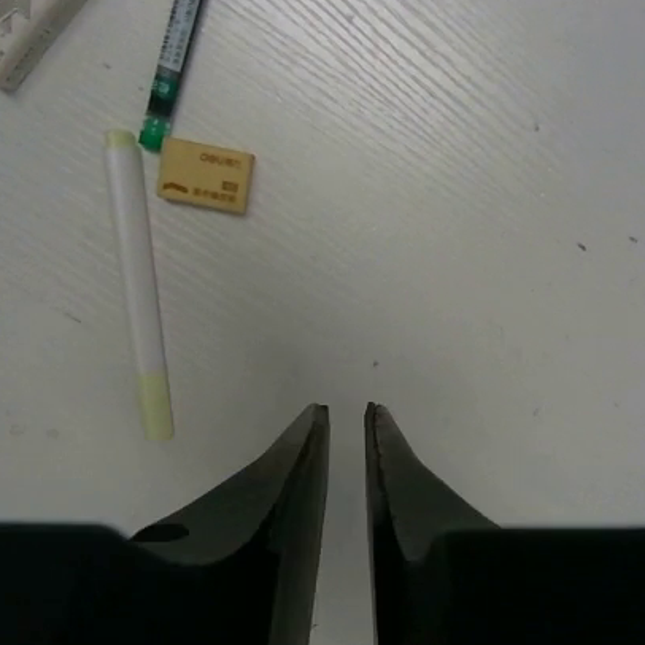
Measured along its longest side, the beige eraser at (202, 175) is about 3.3 centimetres.
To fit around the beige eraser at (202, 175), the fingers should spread 2.2 centimetres.
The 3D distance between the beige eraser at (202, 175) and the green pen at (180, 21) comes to 5.3 centimetres.
